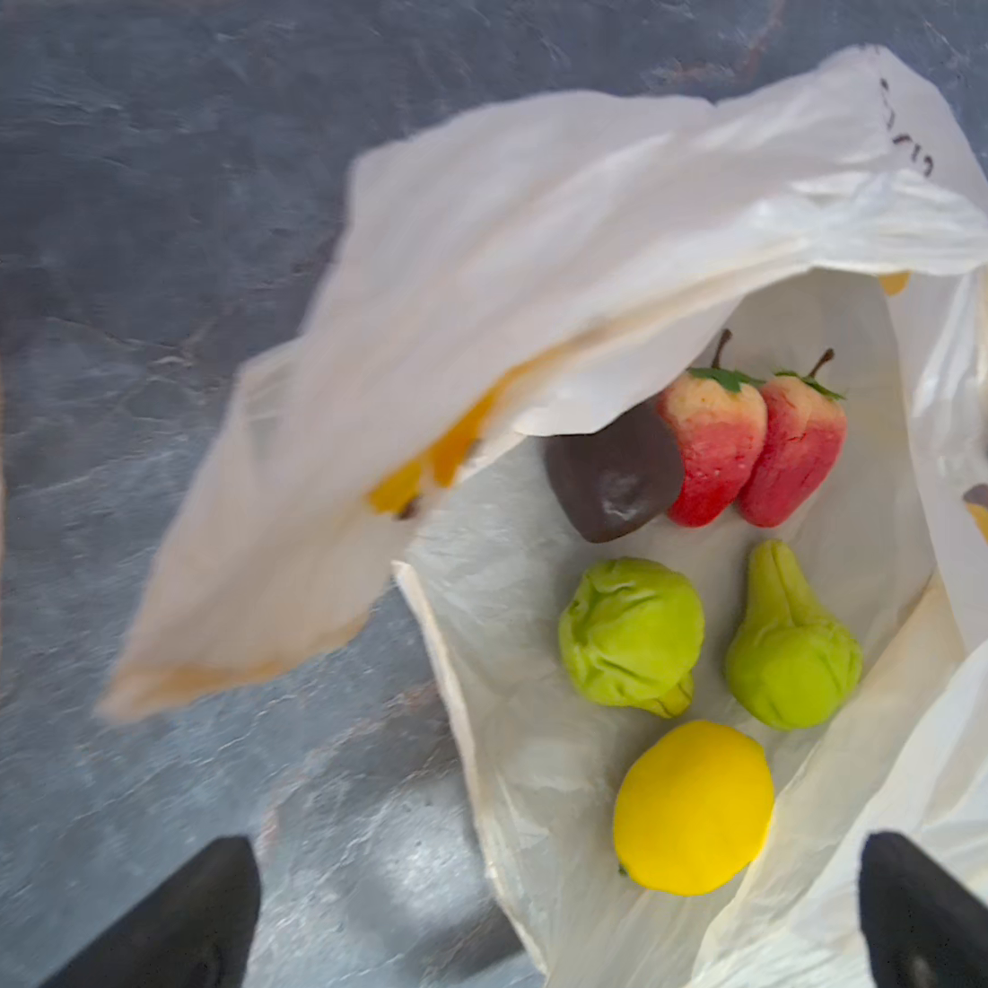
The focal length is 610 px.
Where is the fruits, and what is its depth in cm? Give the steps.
Pixel: (633, 633)
Edge pixels: (561, 618), (700, 650)
Apparent size = √((700 − 561)² + (650 − 618)²) = 143 px
True size ≈ 6.2 cm
Depth = focal length × true size ÷ apparent size = 610 × 6.2 ÷ 143 = 26.4 cm
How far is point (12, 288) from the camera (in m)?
0.220
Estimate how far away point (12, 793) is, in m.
0.221
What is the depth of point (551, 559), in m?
0.297
